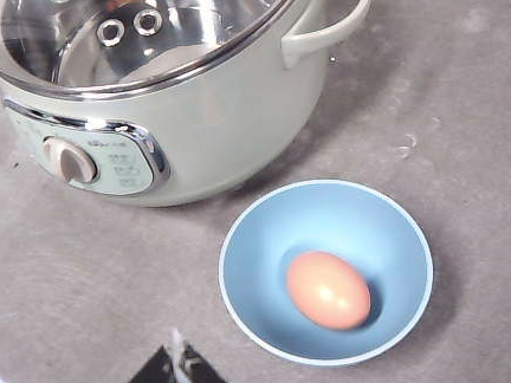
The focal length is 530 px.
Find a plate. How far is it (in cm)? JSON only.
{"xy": [262, 227], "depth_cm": 35.2}
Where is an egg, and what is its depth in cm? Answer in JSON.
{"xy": [329, 290], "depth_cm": 32.4}
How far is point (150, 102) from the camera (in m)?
0.309
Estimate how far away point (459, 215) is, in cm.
36.8
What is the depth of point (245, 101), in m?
0.330
